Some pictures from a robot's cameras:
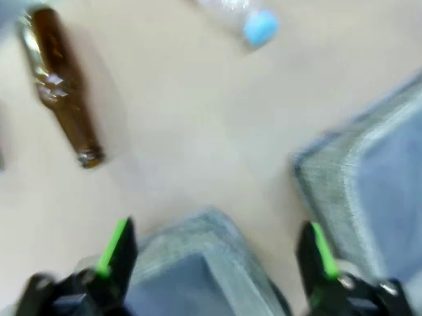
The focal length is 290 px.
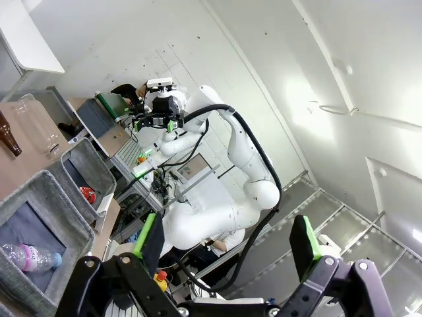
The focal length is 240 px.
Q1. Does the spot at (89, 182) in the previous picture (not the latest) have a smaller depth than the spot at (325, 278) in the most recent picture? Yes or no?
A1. No.

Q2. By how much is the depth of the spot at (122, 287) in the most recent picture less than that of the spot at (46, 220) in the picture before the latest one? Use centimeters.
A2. 14.4

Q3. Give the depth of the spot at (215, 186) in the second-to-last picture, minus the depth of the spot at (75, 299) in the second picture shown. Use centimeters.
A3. 18.1

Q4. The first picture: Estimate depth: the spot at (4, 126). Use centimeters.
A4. 25.9

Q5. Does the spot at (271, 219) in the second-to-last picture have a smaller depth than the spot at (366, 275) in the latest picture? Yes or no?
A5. No.

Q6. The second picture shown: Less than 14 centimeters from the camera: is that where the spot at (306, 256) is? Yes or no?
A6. Yes.

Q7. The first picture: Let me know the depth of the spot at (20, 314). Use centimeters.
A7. 6.9

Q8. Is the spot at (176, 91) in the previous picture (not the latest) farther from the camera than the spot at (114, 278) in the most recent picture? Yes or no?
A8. Yes.

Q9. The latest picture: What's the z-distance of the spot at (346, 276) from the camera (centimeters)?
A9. 8.4

